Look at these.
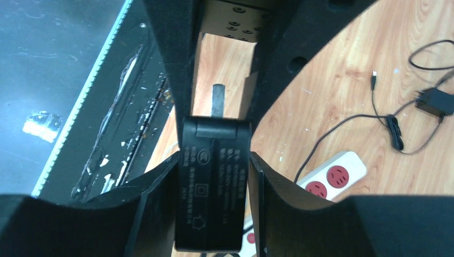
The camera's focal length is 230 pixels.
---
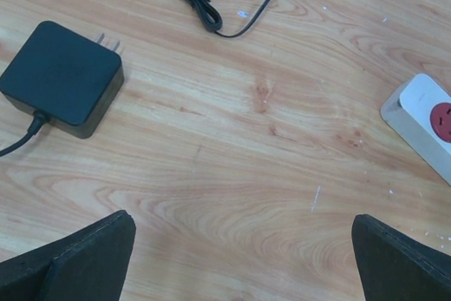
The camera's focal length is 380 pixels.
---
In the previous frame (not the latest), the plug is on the right.
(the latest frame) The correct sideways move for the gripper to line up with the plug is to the left.
